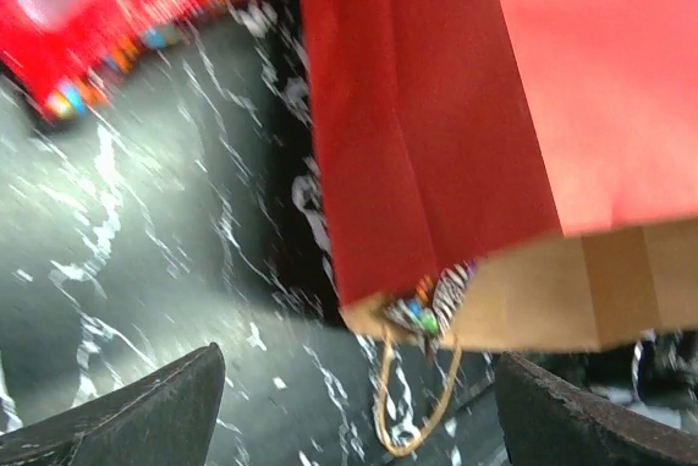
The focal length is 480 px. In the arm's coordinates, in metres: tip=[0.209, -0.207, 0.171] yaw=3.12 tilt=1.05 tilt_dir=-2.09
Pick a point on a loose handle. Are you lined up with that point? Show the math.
Loose handle: pixel (416, 417)
Spot straight below the gripper: (183, 328)
Gap right in the picture ≈ 0.183 m
Gap up in the picture ≈ -0.079 m
Picture right, in the arm's axes = (cos(yaw), sin(yaw)) = (cos(3.12), sin(3.12)) = (-1.000, 0.022)
Picture up, in the arm's axes = (-sin(yaw), cos(yaw)) = (-0.022, -1.000)
Move = gap right × picture right + gap up × picture up = 0.183 × (-1.000, 0.022) + (-0.079) × (-0.022, -1.000) = (-0.181, 0.083) m
Target = tip + move = (0.209, -0.207) + (-0.181, 0.083) = (0.028, -0.124) m
Distance to move = √((-0.181)² + 0.083²) = 0.199 m
Lined up (within 0.02 m)? 0.199 ≥ 0.02, so no
